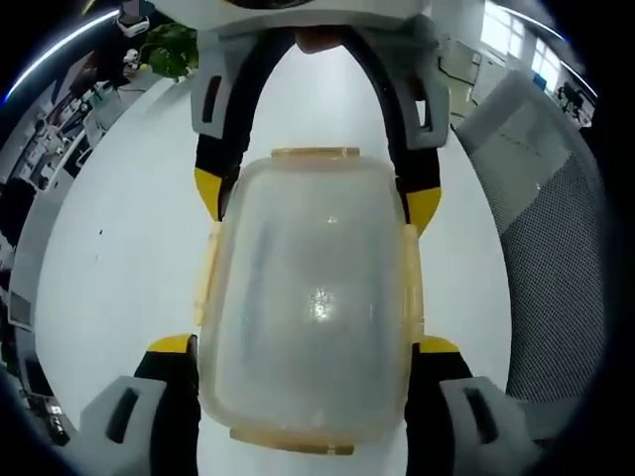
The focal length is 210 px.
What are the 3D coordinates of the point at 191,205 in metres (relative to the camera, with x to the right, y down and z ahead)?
(-0.146, -0.041, 0.222)

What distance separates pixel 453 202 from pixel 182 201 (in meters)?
0.326

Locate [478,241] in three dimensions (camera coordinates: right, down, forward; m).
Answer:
(0.177, 0.002, 0.171)

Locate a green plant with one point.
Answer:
[170, 48]

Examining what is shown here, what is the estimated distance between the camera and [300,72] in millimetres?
365

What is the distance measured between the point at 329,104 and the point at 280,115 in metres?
0.082

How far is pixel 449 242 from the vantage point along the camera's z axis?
175mm

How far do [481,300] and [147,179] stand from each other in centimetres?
48.5

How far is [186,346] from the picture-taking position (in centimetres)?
7.9

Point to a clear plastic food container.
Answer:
(314,297)

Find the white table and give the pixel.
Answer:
[110, 258]

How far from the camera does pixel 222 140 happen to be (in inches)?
3.76

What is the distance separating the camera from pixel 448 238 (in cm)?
17.7

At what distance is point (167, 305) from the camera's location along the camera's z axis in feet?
0.566

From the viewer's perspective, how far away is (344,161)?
0.166m

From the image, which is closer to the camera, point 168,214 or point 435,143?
point 435,143

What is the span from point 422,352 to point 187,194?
0.285m

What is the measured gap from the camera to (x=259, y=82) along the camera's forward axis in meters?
0.081

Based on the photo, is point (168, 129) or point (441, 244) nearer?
point (441, 244)

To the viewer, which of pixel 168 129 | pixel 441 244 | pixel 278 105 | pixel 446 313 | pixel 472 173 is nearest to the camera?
pixel 446 313
